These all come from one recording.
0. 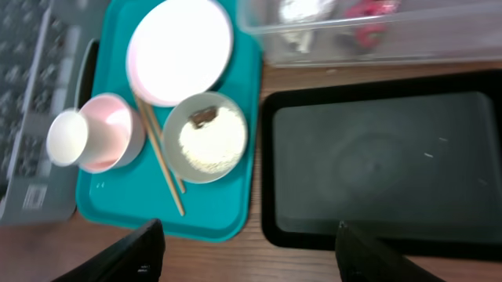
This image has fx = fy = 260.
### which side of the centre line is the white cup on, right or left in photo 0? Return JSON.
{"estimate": "left"}

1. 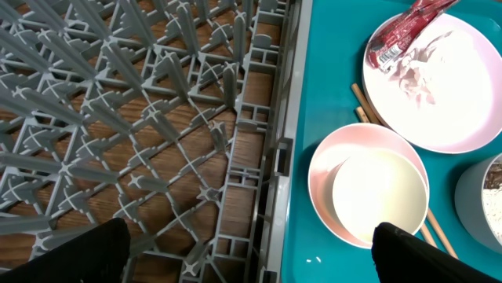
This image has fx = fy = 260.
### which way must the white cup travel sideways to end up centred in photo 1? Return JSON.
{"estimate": "left"}

